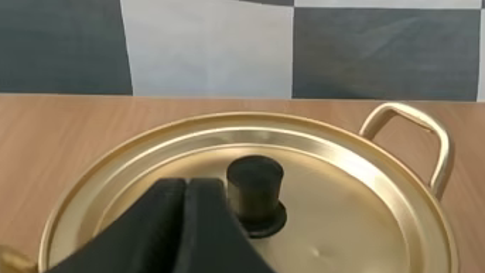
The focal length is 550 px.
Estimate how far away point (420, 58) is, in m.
0.458
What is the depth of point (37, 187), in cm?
36.2
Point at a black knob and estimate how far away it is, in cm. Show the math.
Position in the image: (253, 194)
Edge pixels: (253, 155), (259, 238)
Size in pixels = sqrt((259 - 253)**2 + (238 - 155)**2) = 83 px
Physical size ~ 3.3 cm
Distance from the camera = focal length * physical size / size in pixels = 550 * 3.3 / 83 = 21.9 cm
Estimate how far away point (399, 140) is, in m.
0.410
